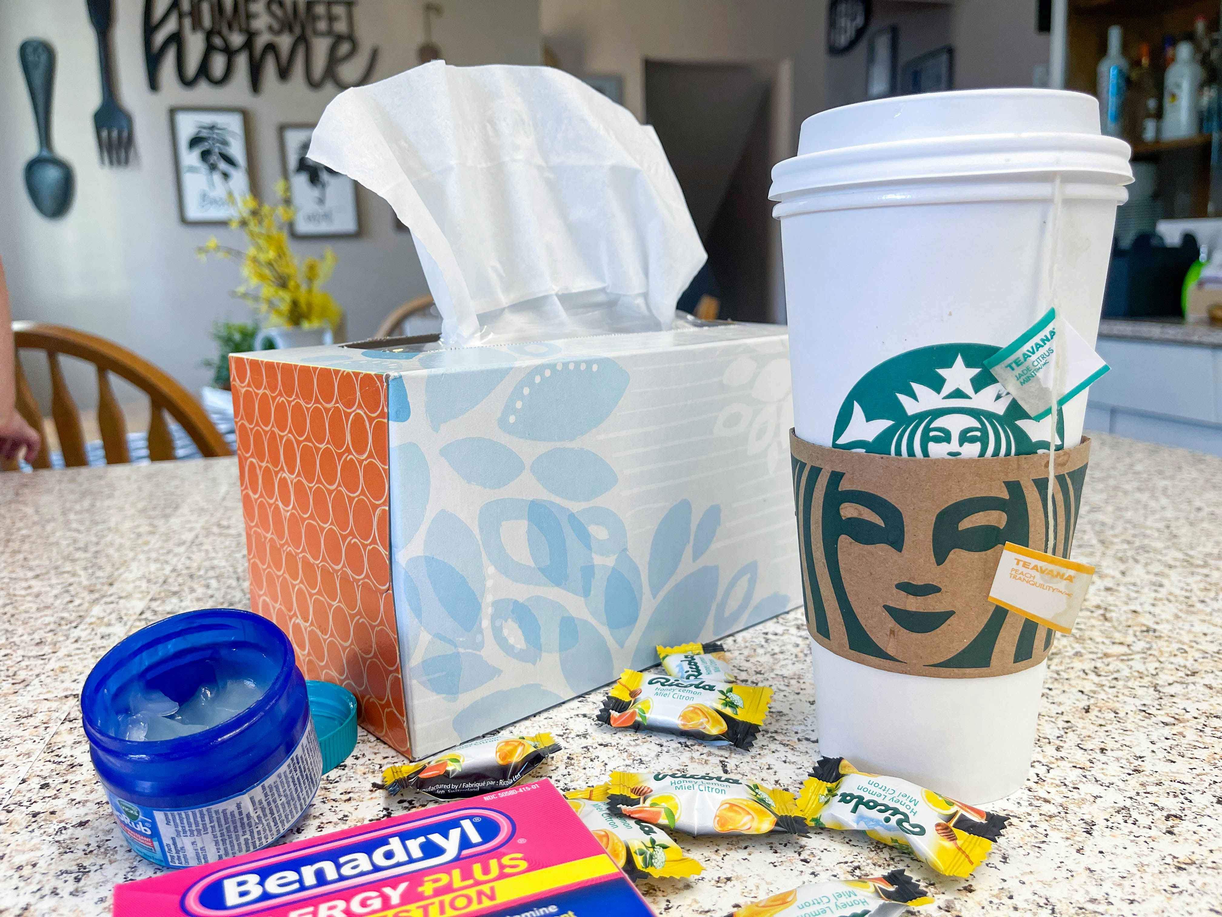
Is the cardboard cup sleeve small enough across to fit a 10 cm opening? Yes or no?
yes
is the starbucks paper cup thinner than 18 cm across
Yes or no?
yes
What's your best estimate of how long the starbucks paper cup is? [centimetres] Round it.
17 cm
